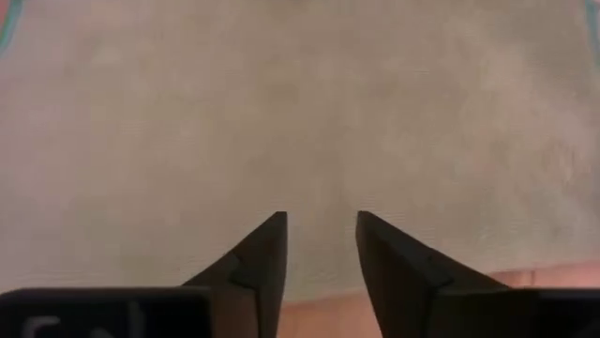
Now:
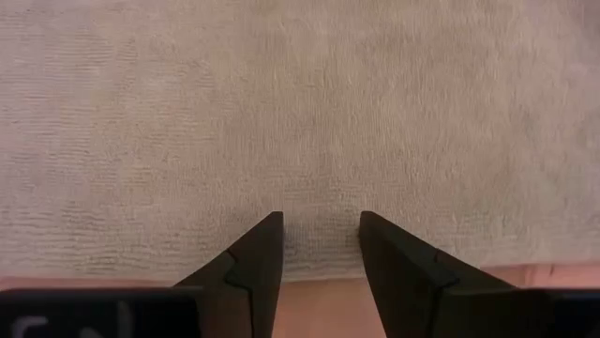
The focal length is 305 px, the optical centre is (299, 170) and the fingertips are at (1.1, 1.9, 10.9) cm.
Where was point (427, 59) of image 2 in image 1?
[418, 100]
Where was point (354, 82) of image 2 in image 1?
[358, 120]
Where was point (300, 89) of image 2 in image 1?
[310, 128]
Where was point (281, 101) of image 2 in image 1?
[294, 138]
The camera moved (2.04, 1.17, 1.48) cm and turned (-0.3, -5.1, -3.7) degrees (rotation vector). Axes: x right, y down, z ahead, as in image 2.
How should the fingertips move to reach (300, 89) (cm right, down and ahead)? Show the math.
In image 1: (310, 128)
Lens distortion: small
Without the rotation = (310, 128) rotated by (0.3, 5.1, 3.7) degrees = (340, 128)
Disparity in x = 340 - 300 = 40 px
Pixels from centre = 340 - 299 = 41 px
Depth = (focal length × move right - pixels from centre × move ahead) / disparity = (305 × 2.04 - 41 × 1.48) / 40 = (622.2 - 60.68) / 40 = 561.52 / 40 = 14.0 cm
Right of the camera = (x - centre x) × depth / focal length = (300 - 299) × 14.0 / 305 = 0.0 cm
Down from the camera = (y - centre y) × depth / focal length = (89 - 170) × 14.0 / 305 = -3.7 cm
From the fingertips = (right, down, depth) - fingertips = (0.0, -3.7, 14.0) - (1.1, 1.9, 10.9) = (-1.1, -5.6, 3.1) cm
Between the fingers? no
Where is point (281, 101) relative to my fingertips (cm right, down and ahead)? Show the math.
In image 1: (294, 138)
Lens distortion: small
Without the rotation = (294, 138) rotated by (0.3, 5.1, 3.7) degrees = (323, 137)
Disparity in x = 323 - 281 = 42 px
Pixels from centre = 323 - 299 = 24 px
Depth = (focal length × move right - pixels from centre × move ahead) / disparity = (305 × 2.04 - 24 × 1.48) / 42 = (622.2 - 35.52) / 42 = 586.68 / 42 = 14.0 cm
Right of the camera = (x - centre x) × depth / focal length = (281 - 299) × 14.0 / 305 = -0.8 cm
Down from the camera = (y - centre y) × depth / focal length = (101 - 170) × 14.0 / 305 = -3.2 cm
From the fingertips = (right, down, depth) - fingertips = (-0.8, -3.2, 14.0) - (1.1, 1.9, 10.9) = (-1.9, -5.1, 3.1) cm
Between the fingers? no
